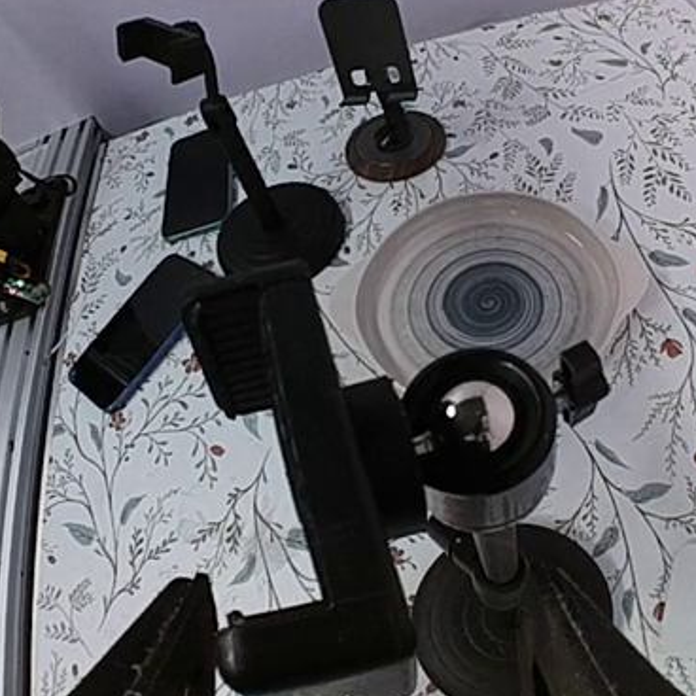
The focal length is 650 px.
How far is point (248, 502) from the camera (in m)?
0.406
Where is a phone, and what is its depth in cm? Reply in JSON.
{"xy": [133, 345], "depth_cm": 50.6}
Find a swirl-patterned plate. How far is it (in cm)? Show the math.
Position in the image: (498, 271)
Endpoints: (332, 296), (646, 275)
Size in pixels = √((646 − 332)² + (296 − 275)²) = 315 px
True size ≈ 23.2 cm
Depth = focal length × true size ÷ size in pixels = 650 × 23.2 ÷ 315 = 47.9 cm
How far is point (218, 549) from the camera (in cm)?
39.0
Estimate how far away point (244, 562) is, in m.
0.380
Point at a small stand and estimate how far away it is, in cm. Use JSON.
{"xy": [394, 146], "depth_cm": 57.1}
